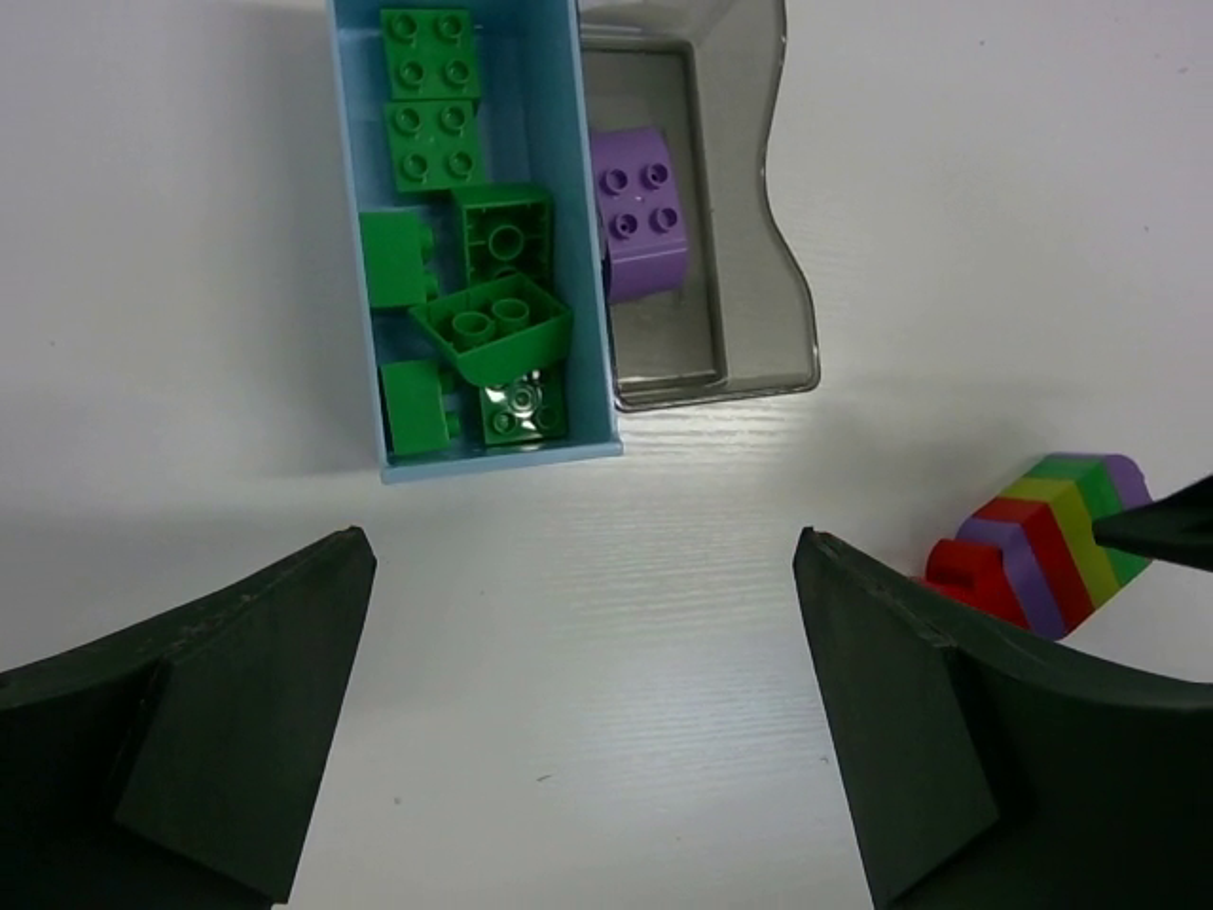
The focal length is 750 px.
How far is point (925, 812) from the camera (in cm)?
8.9
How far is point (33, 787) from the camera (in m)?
0.06
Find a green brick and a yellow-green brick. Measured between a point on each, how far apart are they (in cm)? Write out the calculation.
Green brick: pixel (427, 42), depth ≈ 26.3 cm
Yellow-green brick: pixel (1058, 493), depth ≈ 34.8 cm
Difference across the image ≈ 32.3 cm
Depth difference = 34.8 - 26.3 = 8.5 cm
Distance = sqrt(difference across the image^2 + depth difference^2) = sqrt(32.3^2 + 8.5^2) = 33.4 cm
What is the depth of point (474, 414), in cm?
27.3
